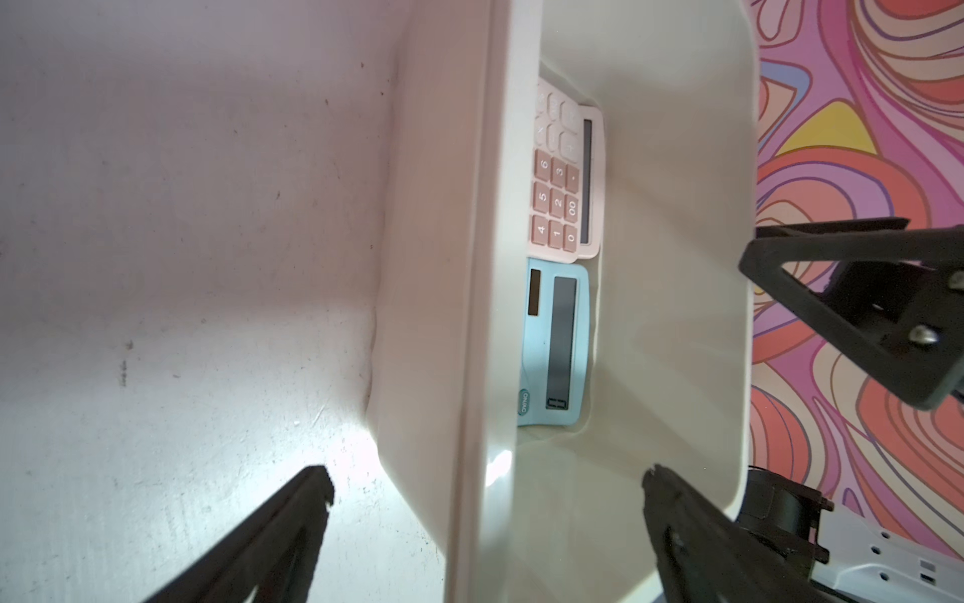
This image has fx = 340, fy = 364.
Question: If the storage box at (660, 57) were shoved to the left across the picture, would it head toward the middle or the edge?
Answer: the middle

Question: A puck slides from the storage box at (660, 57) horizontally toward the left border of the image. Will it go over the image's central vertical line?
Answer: yes

